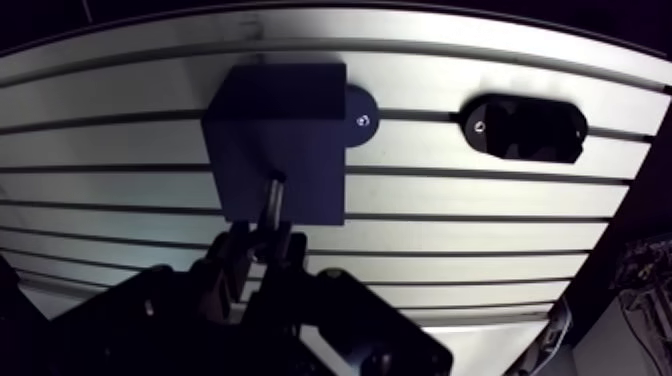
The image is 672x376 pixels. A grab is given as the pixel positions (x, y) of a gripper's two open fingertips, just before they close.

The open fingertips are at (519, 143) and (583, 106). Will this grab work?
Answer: No

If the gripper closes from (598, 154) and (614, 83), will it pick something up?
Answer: No

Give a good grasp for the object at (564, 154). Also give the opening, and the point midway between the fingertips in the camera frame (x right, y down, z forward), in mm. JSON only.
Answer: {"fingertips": [[498, 78], [500, 171]], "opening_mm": 79, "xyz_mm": [117, -48, 246]}

